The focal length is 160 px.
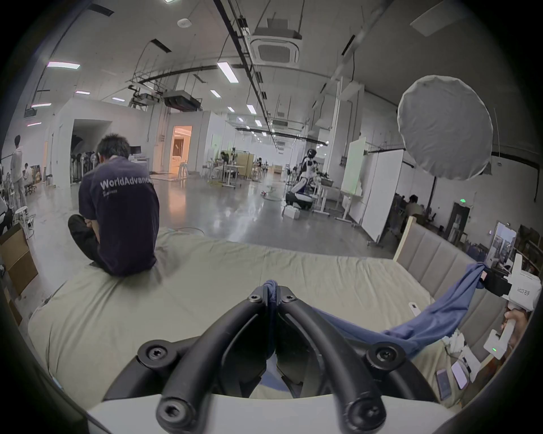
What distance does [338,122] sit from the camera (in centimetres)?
499.0

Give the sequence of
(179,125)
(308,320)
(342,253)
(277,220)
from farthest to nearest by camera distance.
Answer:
1. (179,125)
2. (277,220)
3. (342,253)
4. (308,320)

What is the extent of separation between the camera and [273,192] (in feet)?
18.102

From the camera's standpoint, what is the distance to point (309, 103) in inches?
236.75

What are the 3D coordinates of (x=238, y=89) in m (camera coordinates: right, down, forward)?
(-1.455, -5.587, 5.475)

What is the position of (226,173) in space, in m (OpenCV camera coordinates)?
(-1.888, -1.856, 6.480)

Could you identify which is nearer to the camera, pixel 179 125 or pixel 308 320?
pixel 308 320

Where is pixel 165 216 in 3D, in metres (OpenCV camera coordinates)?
(-1.789, -0.025, 2.328)

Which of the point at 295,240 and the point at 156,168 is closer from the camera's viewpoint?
the point at 295,240

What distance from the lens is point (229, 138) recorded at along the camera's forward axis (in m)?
6.798

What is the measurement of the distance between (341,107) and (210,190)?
5.571 m

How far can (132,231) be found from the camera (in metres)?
0.504

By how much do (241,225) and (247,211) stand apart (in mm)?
809

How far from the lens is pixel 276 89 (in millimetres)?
5682

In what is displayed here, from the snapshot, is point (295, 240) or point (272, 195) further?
point (272, 195)

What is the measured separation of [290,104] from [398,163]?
626.0 cm

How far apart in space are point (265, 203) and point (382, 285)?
357.3 cm

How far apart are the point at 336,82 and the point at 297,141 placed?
3201 mm

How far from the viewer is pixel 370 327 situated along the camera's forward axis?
47.9cm

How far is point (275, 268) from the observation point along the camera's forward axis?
824mm

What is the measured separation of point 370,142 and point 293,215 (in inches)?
221.60

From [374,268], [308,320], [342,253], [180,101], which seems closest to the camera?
[308,320]

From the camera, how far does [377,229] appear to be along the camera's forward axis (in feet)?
8.593
